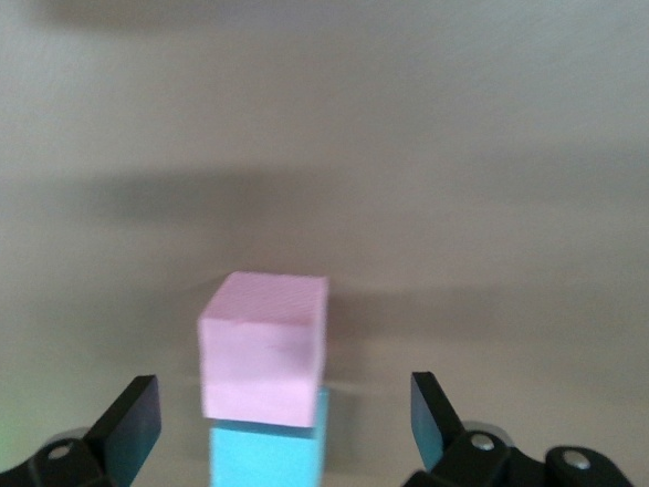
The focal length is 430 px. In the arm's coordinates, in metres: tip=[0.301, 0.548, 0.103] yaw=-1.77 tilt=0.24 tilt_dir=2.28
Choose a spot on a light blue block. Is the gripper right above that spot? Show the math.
Light blue block: at (252, 454)
Spot straight below the gripper: (308, 312)
Offset right in the picture ≈ -0.030 m
Offset up in the picture ≈ -0.084 m
Picture right, in the arm's axes = (cos(yaw), sin(yaw)) = (cos(-1.77), sin(-1.77)) = (-0.198, -0.980)
Picture up, in the arm's axes = (-sin(yaw), cos(yaw)) = (0.980, -0.198)
Move = offset right × picture right + offset up × picture up = -0.030 × (-0.198, -0.980) + (-0.084) × (0.980, -0.198) = (-0.076, 0.046) m
Target = tip + move = (0.301, 0.548) + (-0.076, 0.046) = (0.225, 0.594) m
Length of the move = √((-0.076)² + 0.046²) = 0.089 m
Lined up (within 0.02 m)? 0.089 ≥ 0.02, so no
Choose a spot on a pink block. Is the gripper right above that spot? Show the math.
Pink block: at (262, 323)
Spot straight below the gripper: (308, 312)
Offset right in the picture ≈ -0.020 m
Offset up in the picture ≈ -0.002 m
Picture right, in the arm's axes = (cos(yaw), sin(yaw)) = (cos(-1.77), sin(-1.77)) = (-0.198, -0.980)
Picture up, in the arm's axes = (-sin(yaw), cos(yaw)) = (0.980, -0.198)
Move = offset right × picture right + offset up × picture up = -0.020 × (-0.198, -0.980) + (-0.002) × (0.980, -0.198) = (0.002, 0.020) m
Target = tip + move = (0.301, 0.548) + (0.002, 0.020) = (0.303, 0.568) m
Length of the move = √(0.002² + 0.020²) = 0.02010 m
Lined up (within 0.02 m)? 0.02010 ≥ 0.02, so no
